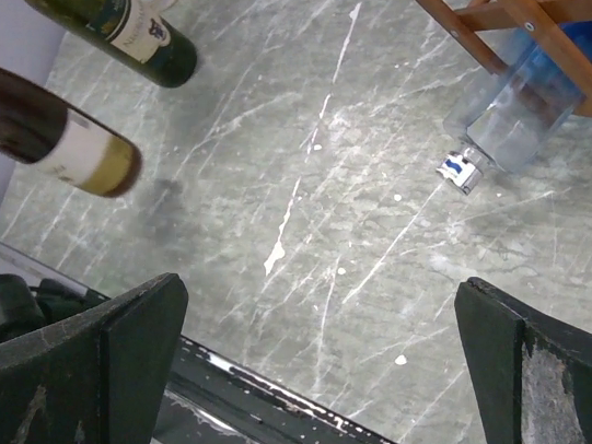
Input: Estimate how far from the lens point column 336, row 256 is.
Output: roughly 49.4 centimeters
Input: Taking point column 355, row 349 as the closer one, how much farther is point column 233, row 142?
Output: roughly 12.3 centimeters
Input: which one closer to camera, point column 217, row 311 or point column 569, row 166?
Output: point column 569, row 166
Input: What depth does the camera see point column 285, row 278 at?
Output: roughly 51.7 centimeters
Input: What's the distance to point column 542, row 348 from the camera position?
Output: roughly 8.4 centimeters
